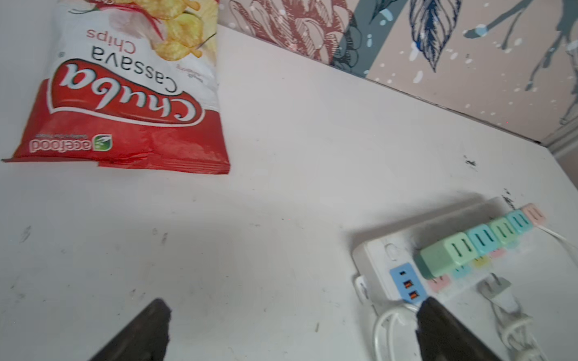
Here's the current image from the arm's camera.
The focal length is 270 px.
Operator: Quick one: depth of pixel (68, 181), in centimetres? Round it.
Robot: Roughly 25 centimetres.
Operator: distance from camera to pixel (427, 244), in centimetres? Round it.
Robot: Roughly 32 centimetres.
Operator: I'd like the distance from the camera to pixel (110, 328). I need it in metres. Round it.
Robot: Roughly 0.21 metres.
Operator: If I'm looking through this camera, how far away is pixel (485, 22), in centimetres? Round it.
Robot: Roughly 50 centimetres.
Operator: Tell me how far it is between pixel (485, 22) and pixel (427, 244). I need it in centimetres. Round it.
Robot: Roughly 45 centimetres.
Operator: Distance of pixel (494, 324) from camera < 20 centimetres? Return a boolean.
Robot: False
